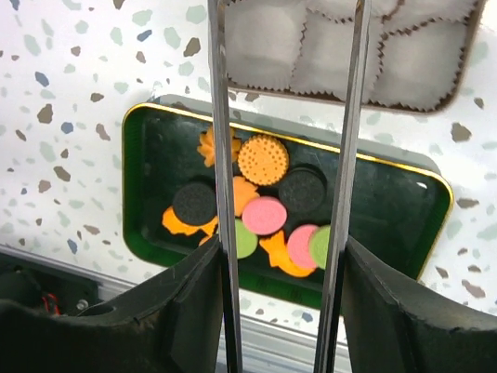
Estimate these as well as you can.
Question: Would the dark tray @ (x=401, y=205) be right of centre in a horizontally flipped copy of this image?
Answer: no

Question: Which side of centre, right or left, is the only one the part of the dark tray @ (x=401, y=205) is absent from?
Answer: left

